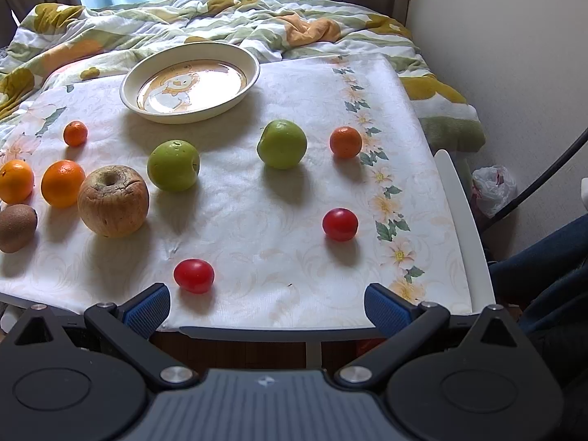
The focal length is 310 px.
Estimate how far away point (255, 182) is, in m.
0.320
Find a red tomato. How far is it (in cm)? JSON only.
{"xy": [194, 276], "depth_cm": 24.0}
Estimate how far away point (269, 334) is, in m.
0.220
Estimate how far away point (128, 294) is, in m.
0.250
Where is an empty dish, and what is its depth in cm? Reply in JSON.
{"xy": [191, 82], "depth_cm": 41.4}
